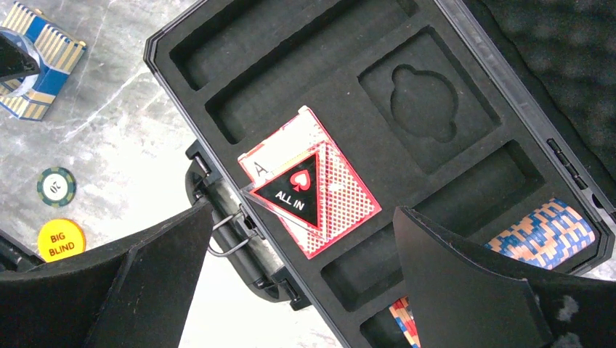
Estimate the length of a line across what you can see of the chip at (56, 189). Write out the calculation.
True size: about 4.0 cm
Edges: (56, 167), (56, 206)
Apparent size = 206 - 167 = 39 px
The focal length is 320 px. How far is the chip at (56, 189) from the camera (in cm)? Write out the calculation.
Distance = focal length * true size / apparent size = 320 * 4.0 / 39 = 32.8 cm
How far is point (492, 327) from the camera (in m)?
0.07
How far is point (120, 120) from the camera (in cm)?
30.7
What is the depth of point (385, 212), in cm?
23.2
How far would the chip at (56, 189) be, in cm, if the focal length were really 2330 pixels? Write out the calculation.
Distance = focal length * true size / apparent size = 2330 * 4.0 / 39 = 239.0 cm
